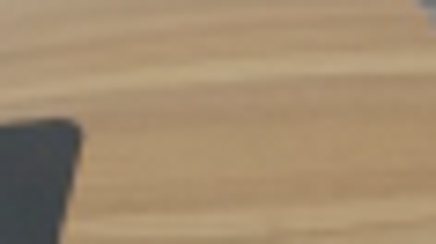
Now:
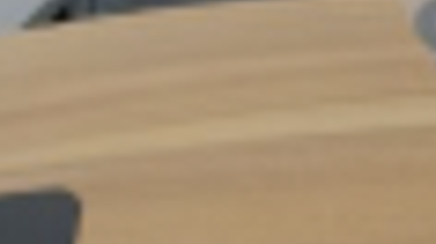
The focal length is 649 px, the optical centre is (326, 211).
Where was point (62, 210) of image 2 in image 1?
[64, 139]
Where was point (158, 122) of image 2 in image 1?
[159, 62]
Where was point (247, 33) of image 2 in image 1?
out of view
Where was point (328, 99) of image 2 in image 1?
[324, 47]
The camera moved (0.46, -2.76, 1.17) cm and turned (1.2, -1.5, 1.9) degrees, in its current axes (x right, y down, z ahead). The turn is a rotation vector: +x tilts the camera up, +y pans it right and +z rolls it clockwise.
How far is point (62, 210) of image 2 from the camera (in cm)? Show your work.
Match in image 1: (64, 139)
Lens distortion: too large to triangulate
Depth by eye ~ 32.6 cm
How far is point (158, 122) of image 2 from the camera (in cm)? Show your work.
Match in image 1: (159, 62)
Lens distortion: too large to triangulate
Depth by eye ~ 38.5 cm
